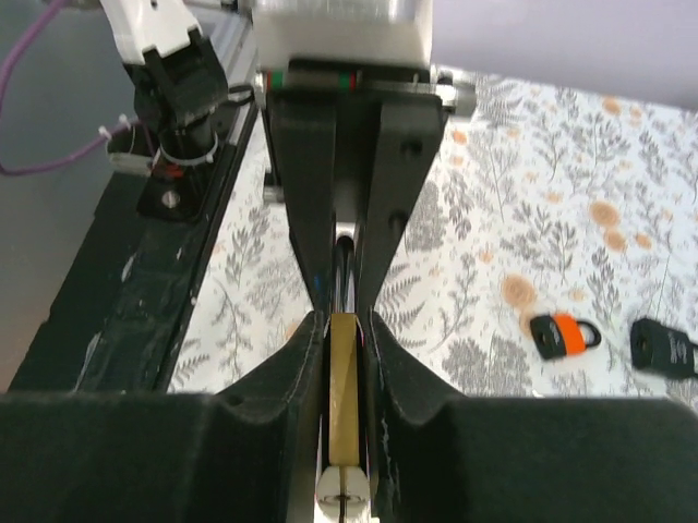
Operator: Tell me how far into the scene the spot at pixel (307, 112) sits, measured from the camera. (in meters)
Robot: 0.143 meters
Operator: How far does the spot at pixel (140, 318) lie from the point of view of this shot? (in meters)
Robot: 0.413 meters
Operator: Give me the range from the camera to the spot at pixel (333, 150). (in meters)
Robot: 0.150 meters
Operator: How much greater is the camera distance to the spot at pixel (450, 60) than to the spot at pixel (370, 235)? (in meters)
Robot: 0.522 meters
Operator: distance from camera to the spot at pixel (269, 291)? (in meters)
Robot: 0.440 meters
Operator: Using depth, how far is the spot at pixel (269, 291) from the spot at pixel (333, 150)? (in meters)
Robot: 0.308 meters
